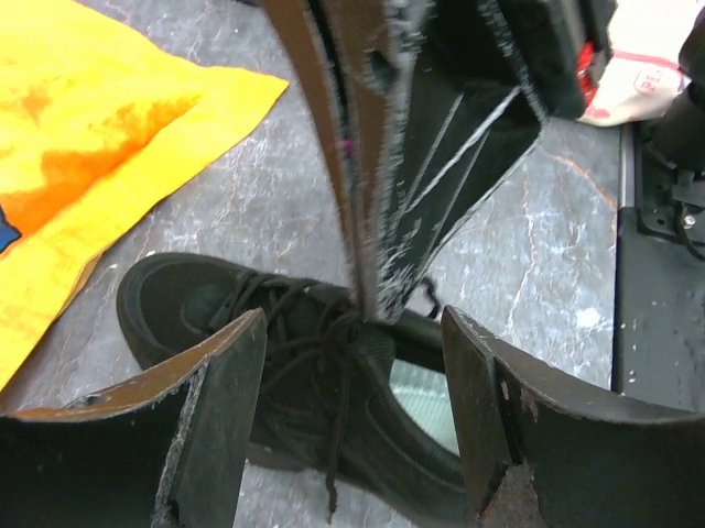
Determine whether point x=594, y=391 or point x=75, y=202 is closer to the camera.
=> Point x=594, y=391
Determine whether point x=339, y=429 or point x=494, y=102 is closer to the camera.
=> Point x=494, y=102
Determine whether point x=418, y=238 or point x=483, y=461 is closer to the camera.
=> Point x=483, y=461
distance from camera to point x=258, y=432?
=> 22.3 centimeters
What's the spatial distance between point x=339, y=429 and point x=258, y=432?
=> 5.3 centimeters
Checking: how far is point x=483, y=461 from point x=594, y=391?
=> 3.4 centimeters
